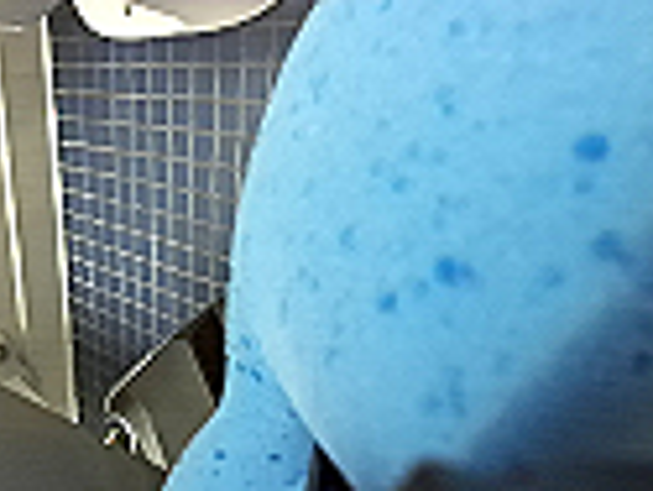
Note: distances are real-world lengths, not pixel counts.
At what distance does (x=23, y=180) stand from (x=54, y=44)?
0.966 feet

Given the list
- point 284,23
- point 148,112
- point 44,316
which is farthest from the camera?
point 44,316

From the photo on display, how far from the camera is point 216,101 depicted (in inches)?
28.49

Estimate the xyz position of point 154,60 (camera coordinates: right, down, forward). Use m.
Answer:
(-0.303, -0.326, 0.776)

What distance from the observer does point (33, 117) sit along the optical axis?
0.925m

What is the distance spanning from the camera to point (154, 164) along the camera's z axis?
82.2cm

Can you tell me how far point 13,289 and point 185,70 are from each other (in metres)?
0.647

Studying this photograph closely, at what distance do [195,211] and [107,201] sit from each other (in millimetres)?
260

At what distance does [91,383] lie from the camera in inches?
42.62

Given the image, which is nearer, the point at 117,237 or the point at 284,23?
the point at 284,23

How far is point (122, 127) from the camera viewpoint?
846 mm

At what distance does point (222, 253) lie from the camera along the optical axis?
0.775m

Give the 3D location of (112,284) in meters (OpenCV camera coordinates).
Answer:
(-0.468, 0.086, 0.957)

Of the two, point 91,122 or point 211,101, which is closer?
point 211,101

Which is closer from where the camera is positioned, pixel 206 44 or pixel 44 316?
pixel 206 44

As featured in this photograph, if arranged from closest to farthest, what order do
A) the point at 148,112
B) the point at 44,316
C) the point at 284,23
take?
the point at 284,23, the point at 148,112, the point at 44,316

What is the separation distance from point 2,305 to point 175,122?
595mm

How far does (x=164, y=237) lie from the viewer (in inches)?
33.12

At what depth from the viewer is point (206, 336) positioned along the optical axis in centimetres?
47.2

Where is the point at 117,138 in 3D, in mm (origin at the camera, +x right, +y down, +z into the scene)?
(-409, -210, 859)

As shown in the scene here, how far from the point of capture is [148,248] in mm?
871

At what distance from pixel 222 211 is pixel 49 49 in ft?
1.873

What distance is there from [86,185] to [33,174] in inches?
5.09
